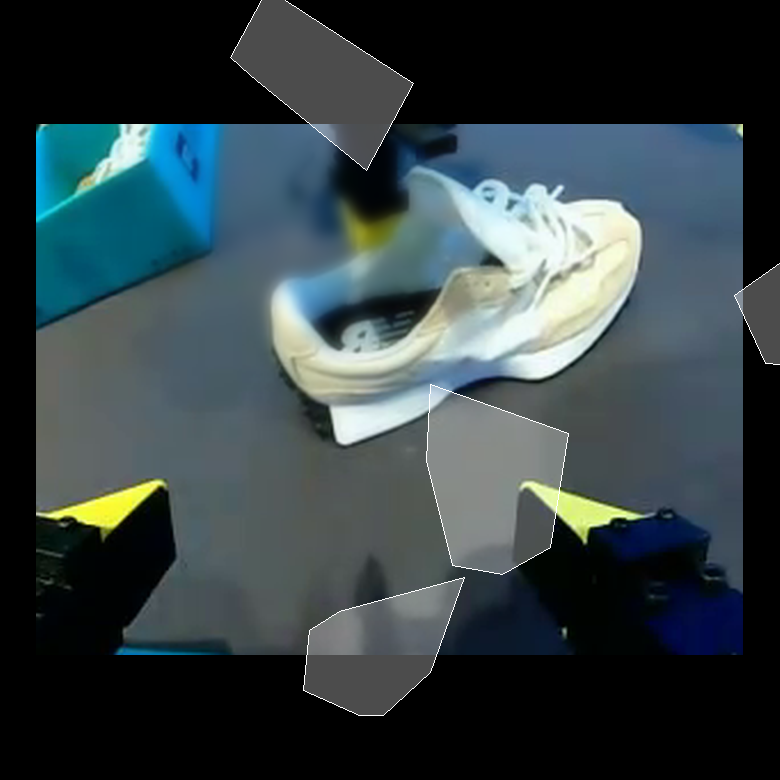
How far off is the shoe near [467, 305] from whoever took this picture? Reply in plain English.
It's roughly 10.8 inches from the lens.
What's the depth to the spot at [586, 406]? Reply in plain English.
12.8 inches.
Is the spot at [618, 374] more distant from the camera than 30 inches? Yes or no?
No.
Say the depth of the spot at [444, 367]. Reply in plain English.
About 12.1 inches.
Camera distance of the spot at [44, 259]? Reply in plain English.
17.0 inches, roughly.
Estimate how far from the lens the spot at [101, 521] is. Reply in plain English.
That's 3.0 inches.
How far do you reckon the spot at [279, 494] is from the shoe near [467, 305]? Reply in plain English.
It's about 7.6 inches.
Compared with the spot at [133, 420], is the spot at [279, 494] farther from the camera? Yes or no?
No.
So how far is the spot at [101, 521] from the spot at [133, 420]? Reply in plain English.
~15.1 inches
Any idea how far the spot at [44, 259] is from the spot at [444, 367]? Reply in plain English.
About 18.0 inches apart.
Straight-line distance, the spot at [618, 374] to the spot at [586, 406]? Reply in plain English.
About 1.4 inches apart.
